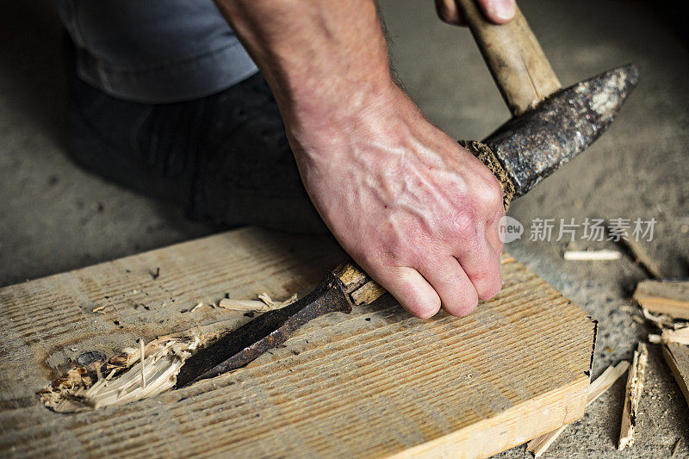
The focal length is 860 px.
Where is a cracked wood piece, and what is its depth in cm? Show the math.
Pixel: (633, 396)
Edge pixels: (623, 449), (642, 343)
Size in pixels = sqrt((642 - 623)^2 + (449 - 343)^2) = 108 px
True size: about 6.4 cm
Depth = focal length * true size / size in pixels = 860 * 6.4 / 108 = 51.0 cm
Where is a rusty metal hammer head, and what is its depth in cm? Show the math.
Pixel: (555, 130)
Edge pixels: (493, 171), (638, 71)
Size in pixels = sqrt((638 - 493)^2 + (171 - 71)^2) = 176 px
True size: about 10.6 cm
Depth = focal length * true size / size in pixels = 860 * 10.6 / 176 = 51.8 cm
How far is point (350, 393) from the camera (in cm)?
46.0
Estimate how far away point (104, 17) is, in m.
0.692
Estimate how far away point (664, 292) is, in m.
0.596
